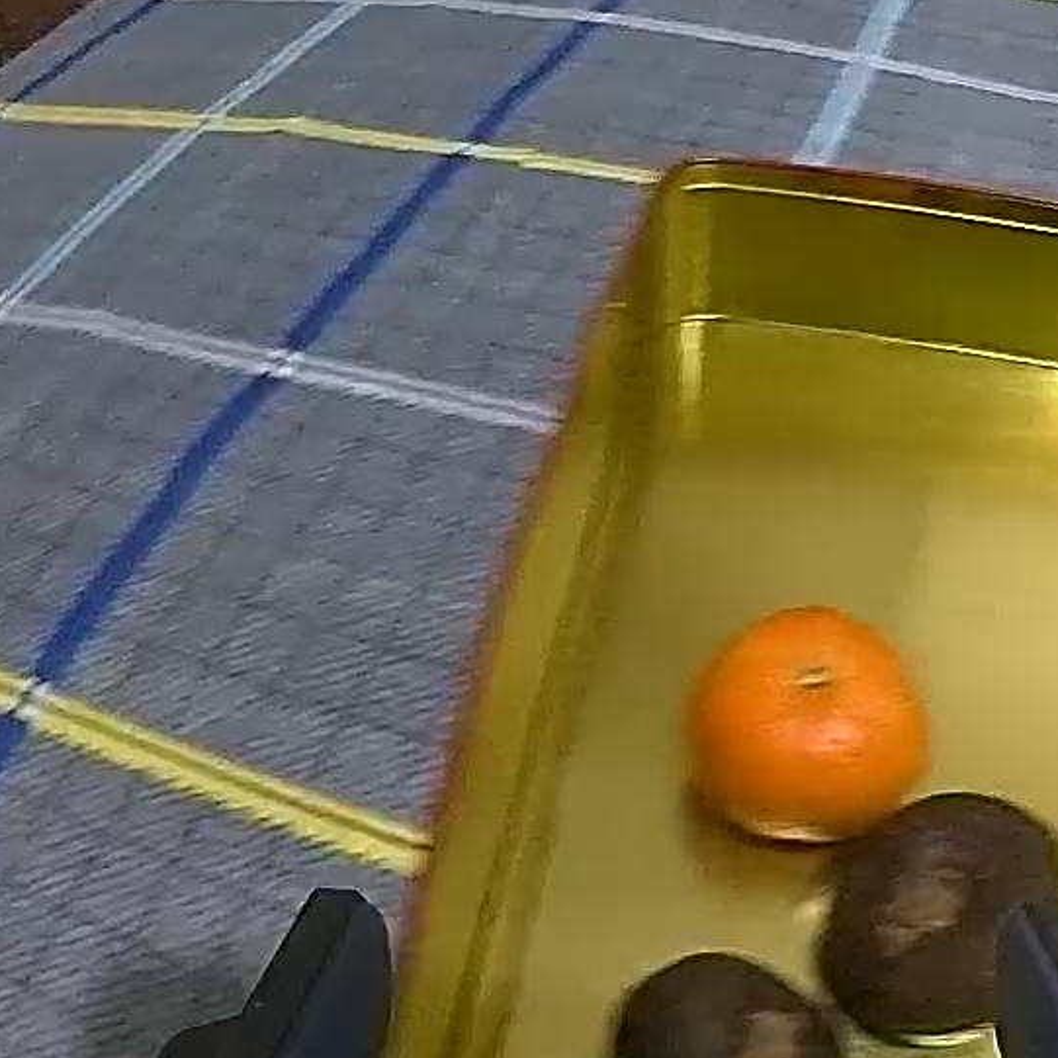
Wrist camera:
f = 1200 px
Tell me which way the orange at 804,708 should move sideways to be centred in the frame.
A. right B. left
B
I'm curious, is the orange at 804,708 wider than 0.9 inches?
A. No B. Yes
B
